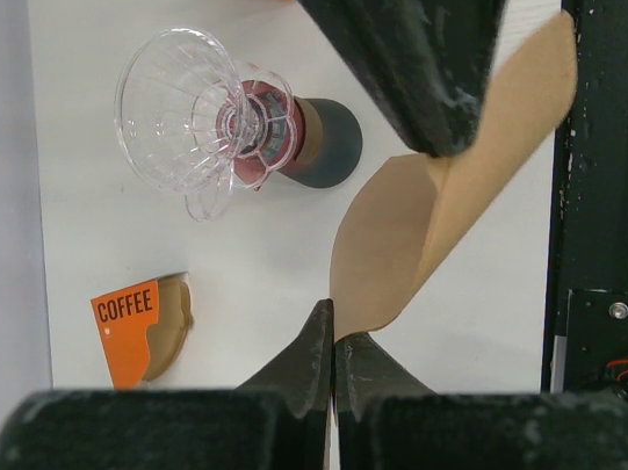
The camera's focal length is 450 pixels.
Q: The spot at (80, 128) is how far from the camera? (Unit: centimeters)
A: 65.6 centimeters.
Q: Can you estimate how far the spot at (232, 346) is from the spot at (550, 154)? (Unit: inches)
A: 15.9 inches.
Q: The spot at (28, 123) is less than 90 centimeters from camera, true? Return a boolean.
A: True
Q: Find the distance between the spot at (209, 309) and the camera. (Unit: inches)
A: 22.3 inches.
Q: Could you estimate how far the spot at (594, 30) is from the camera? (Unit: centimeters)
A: 35.9 centimeters.
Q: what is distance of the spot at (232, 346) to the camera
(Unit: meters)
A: 0.553 meters.
